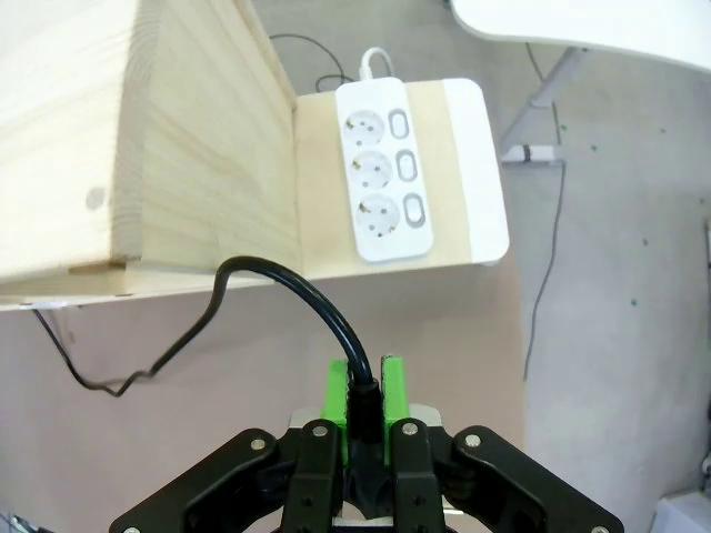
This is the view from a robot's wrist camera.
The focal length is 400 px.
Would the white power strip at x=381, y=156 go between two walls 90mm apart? Yes.
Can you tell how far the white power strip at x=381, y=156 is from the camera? About 35.6cm.
